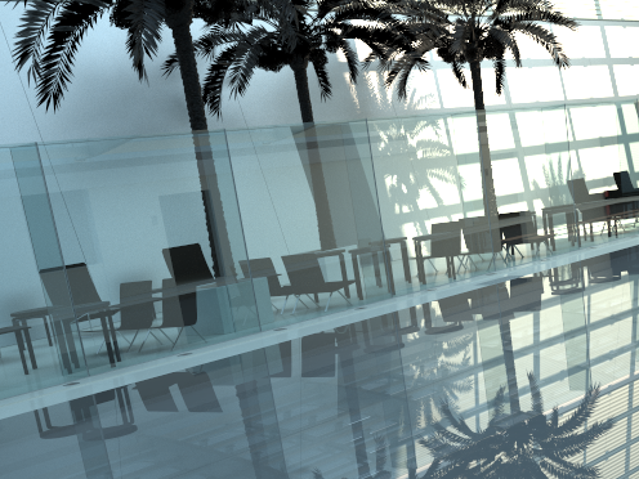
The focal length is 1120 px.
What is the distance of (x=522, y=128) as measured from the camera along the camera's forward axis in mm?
20621

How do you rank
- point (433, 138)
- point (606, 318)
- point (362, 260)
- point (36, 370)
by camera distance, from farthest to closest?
1. point (433, 138)
2. point (362, 260)
3. point (36, 370)
4. point (606, 318)

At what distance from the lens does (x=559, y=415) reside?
300 inches

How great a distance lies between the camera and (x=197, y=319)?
14812mm

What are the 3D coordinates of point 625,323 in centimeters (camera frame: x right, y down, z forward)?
(312, 82, 1147)

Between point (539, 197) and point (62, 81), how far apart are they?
8.52 meters

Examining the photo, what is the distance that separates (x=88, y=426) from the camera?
10.2 metres

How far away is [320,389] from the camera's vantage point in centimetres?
1030

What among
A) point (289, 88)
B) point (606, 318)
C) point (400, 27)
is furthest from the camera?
point (289, 88)

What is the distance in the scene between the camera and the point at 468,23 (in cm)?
2568

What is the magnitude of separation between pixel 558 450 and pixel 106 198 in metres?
8.53

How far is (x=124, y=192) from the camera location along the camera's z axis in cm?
1423

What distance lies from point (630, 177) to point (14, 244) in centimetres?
1421

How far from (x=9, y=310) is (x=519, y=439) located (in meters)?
7.49

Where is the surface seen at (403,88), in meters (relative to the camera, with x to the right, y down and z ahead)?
(2.01, -3.42, 27.95)

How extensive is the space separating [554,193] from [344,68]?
813 cm

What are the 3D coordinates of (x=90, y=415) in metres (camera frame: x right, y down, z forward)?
(-2.19, 1.66, 10.88)

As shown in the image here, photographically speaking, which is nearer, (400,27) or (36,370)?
(36,370)

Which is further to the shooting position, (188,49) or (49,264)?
(188,49)

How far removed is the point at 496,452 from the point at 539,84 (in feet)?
91.8

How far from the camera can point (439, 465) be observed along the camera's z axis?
22.0ft

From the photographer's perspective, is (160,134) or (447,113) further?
(447,113)

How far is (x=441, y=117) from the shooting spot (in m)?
18.9
